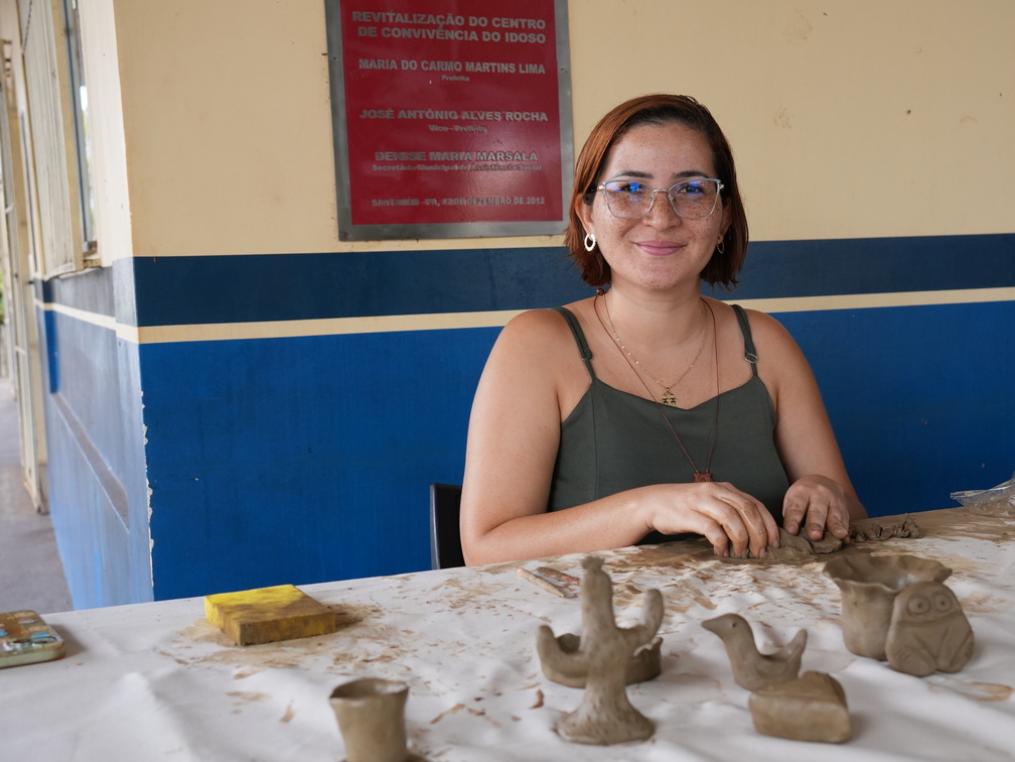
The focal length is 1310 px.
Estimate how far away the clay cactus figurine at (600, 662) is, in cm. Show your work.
Endpoints: (600, 558), (586, 743)
True size ≈ 11.6 cm
Apparent size = √((600 - 586)² + (743 - 558)²) = 186 px
Depth = focal length × true size / apparent size = 1310 × 11.6 / 186 = 81.7 cm
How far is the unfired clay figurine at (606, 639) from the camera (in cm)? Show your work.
Endpoints: (599, 558), (584, 744)
True size ≈ 11.6 cm
Apparent size = √((599 - 584)² + (744 - 558)²) = 187 px
Depth = focal length × true size / apparent size = 1310 × 11.6 / 187 = 81.3 cm
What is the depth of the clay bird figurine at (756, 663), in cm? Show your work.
Endpoints: (705, 628), (805, 629)
True size ≈ 6.9 cm
Apparent size = √((805 - 705)² + (629 - 628)²) = 100 px
Depth = focal length × true size / apparent size = 1310 × 6.9 / 100 = 90.4 cm
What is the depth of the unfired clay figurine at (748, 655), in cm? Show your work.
Endpoints: (704, 628), (804, 629)
True size ≈ 6.9 cm
Apparent size = √((804 - 704)² + (629 - 628)²) = 100 px
Depth = focal length × true size / apparent size = 1310 × 6.9 / 100 = 90.4 cm
